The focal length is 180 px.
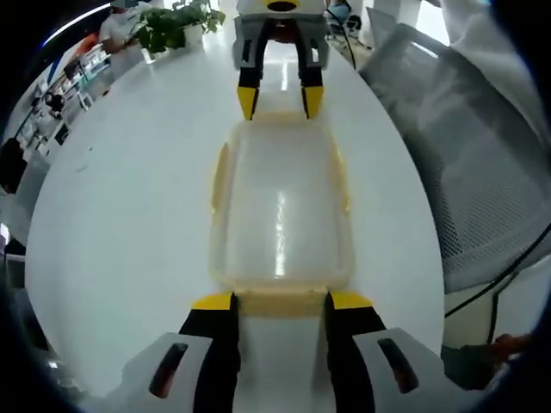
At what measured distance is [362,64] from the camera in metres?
0.281

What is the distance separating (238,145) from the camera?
0.617ft

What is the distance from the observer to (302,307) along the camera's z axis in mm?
113

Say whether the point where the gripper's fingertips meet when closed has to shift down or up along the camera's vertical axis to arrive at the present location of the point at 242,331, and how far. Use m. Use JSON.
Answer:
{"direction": "down", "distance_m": 0.042}

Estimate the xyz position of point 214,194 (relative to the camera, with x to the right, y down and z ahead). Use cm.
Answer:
(-6.0, -1.1, 16.1)

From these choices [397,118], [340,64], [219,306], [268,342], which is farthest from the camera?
[340,64]

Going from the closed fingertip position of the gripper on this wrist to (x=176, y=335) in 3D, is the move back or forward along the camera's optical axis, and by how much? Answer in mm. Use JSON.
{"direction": "back", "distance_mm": 72}

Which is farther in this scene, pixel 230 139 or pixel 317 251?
pixel 230 139

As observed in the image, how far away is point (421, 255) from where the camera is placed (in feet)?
0.428

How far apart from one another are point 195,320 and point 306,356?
0.089 meters

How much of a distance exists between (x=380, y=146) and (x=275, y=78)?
0.212m

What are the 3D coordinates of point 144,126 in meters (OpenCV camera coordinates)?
(-0.232, -0.137, 0.225)

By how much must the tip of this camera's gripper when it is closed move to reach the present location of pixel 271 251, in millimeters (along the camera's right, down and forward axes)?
(-4, -16, 14)

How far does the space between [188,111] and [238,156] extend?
0.478ft

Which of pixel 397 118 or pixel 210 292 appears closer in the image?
pixel 210 292

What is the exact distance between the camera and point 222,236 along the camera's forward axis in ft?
0.472

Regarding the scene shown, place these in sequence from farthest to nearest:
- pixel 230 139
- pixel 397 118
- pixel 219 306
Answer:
pixel 397 118 → pixel 230 139 → pixel 219 306

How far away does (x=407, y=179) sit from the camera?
0.167 meters

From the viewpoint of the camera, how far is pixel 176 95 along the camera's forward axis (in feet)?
0.857

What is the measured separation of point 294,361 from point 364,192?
0.158 meters

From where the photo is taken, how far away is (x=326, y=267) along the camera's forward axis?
0.131m

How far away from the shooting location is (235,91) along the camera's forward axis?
0.804 feet

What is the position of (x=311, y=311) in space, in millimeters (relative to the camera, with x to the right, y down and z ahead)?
(22, 75, 114)

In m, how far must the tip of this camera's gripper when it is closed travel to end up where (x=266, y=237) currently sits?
0.033

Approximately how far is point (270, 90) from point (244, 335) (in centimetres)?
30.5

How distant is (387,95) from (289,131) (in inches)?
9.23

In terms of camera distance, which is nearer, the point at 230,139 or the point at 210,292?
the point at 210,292
